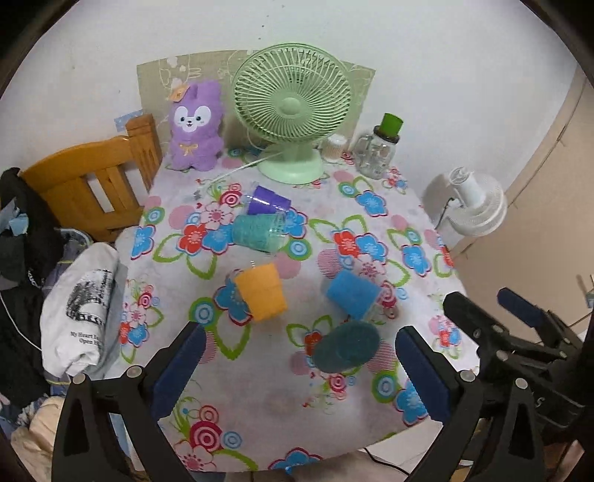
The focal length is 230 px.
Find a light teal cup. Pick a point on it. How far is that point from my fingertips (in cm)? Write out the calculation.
Where the fingertips would meet: at (298, 317), depth ≈ 13.1 cm
Light teal cup: at (258, 233), depth ≈ 35.6 cm
Forward = object depth − fingertip depth = 35.6 − 13.1 = 22.5 cm
Right of the fingertips ≈ -6.4 cm
Down from the fingertips ≈ -7.4 cm
Straight-line distance = √(forward² + right² + down²) = √(22.5² + (-6.4)² + (-7.4)²) = 24.5 cm
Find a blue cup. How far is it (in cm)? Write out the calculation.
Position in the image: (353, 294)
Opposite edges: (341, 309), (362, 277)
Span in pixels = √((362 − 341)² + (309 − 277)²) = 38 px
Physical span ≈ 5.8 cm
Distance = focal length × physical span / span in pixels = 230 × 5.8 / 38 = 35.1 cm
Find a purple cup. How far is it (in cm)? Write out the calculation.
Position in the image: (268, 200)
Opposite edges: (250, 198), (282, 212)
Span in pixels = √((282 − 250)² + (212 − 198)²) = 35 px
Physical span ≈ 6.1 cm
Distance = focal length × physical span / span in pixels = 230 × 6.1 / 35 = 40.1 cm
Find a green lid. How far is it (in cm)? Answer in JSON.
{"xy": [390, 125], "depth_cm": 44.9}
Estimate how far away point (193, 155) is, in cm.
44.9
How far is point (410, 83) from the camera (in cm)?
44.8
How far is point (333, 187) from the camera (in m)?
0.531
